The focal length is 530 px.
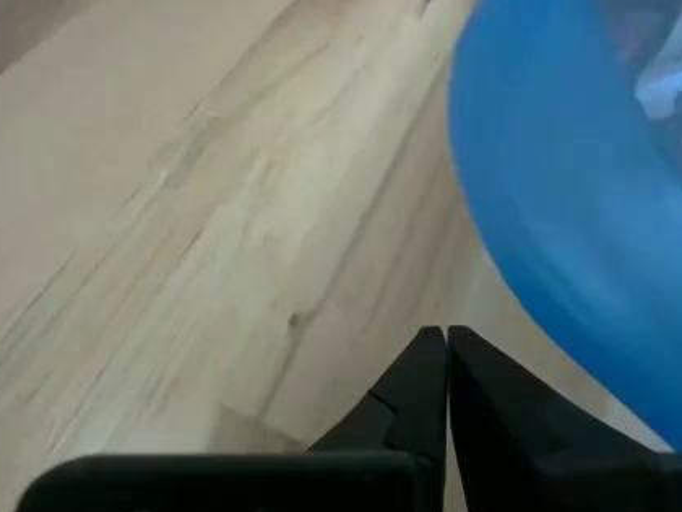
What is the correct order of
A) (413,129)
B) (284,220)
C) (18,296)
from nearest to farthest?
(18,296)
(284,220)
(413,129)

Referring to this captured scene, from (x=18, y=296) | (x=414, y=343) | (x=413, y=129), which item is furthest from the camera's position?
(x=413, y=129)

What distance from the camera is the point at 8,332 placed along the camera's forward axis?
0.114 meters

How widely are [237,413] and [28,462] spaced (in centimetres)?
3.8

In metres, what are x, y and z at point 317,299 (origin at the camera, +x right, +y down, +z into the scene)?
(-0.005, 0.011, 0.128)

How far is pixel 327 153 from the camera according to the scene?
151 millimetres

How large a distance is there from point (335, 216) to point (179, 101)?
0.180ft

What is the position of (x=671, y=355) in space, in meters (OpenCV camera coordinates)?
(0.082, 0.025, 0.122)

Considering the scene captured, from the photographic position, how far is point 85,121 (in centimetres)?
14.2

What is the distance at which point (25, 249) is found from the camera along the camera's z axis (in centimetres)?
12.3

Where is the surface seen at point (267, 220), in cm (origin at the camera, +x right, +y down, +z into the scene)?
(-1.8, -0.9, 13.7)

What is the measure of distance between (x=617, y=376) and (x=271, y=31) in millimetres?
144

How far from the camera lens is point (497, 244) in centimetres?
14.2

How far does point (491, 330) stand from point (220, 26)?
12.3 centimetres

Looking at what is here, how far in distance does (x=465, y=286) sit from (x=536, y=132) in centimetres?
5.5

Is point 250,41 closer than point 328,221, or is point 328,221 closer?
point 328,221

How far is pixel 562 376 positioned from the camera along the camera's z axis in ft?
0.415

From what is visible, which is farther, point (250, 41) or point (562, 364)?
point (250, 41)

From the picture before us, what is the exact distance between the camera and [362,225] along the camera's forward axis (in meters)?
0.141

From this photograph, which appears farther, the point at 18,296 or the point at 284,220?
the point at 284,220

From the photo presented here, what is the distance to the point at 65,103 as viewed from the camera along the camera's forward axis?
5.67 inches

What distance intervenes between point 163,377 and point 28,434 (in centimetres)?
2.5

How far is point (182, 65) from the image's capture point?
0.157 metres
